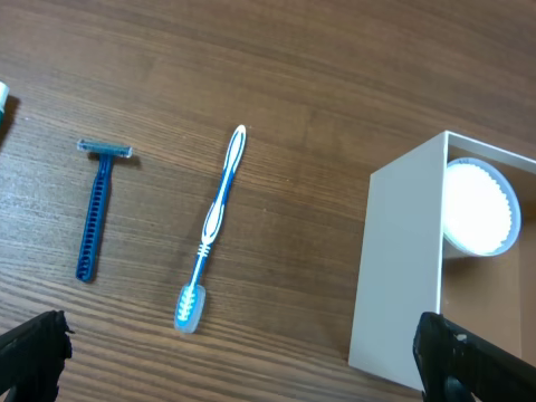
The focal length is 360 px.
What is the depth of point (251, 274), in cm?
31.3
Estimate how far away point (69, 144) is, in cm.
30.8
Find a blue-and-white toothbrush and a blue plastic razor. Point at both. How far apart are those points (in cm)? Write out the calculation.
Blue-and-white toothbrush: pixel (191, 299), depth ≈ 27.7 cm
Blue plastic razor: pixel (109, 151), depth ≈ 29.8 cm
Gap in the image plane ≈ 13.6 cm
Depth gap = 29.8 - 27.7 = 2.1 cm
Total distance = √(gap in the image plane² + depth gap²) = √(13.6² + 2.1²) = 13.8 cm
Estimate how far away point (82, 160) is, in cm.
30.7
